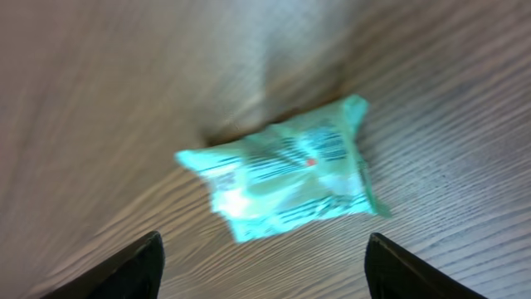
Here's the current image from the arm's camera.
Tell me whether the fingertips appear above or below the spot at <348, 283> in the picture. above
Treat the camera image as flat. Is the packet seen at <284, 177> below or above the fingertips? above
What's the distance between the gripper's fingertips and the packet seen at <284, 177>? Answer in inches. 3.0
